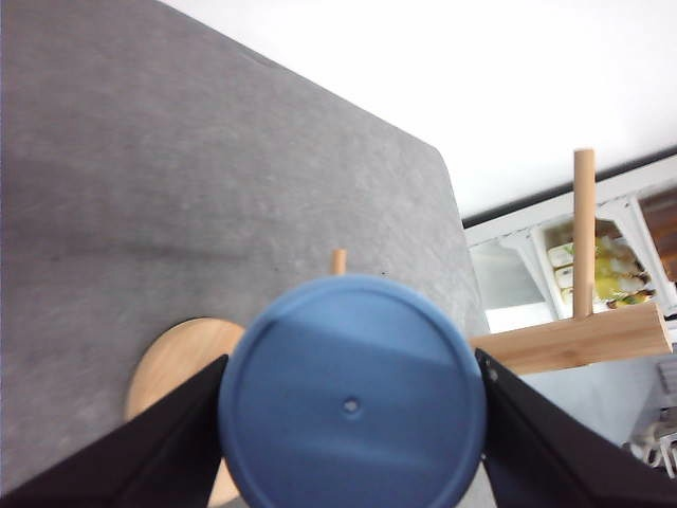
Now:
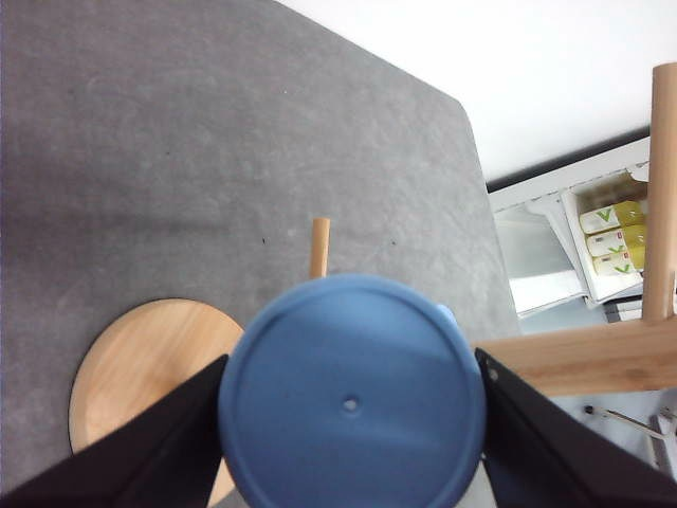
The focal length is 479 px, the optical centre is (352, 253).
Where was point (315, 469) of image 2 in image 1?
moved
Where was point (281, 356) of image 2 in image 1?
moved
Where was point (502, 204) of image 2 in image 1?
[477, 240]
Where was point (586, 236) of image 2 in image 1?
[554, 269]
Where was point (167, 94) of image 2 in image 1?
[200, 148]
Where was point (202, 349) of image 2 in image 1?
hidden
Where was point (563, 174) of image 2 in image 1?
[531, 212]
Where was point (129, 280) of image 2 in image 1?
[173, 302]
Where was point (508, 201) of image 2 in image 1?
[482, 237]
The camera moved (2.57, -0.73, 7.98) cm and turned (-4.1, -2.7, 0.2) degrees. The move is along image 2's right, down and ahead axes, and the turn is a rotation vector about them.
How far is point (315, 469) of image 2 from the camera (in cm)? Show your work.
Match in image 1: it moved, so can't triangulate
Estimated depth ~ 9.3 cm
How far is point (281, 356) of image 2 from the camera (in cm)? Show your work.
Match in image 1: it moved, so can't triangulate
Estimated depth ~ 9.8 cm
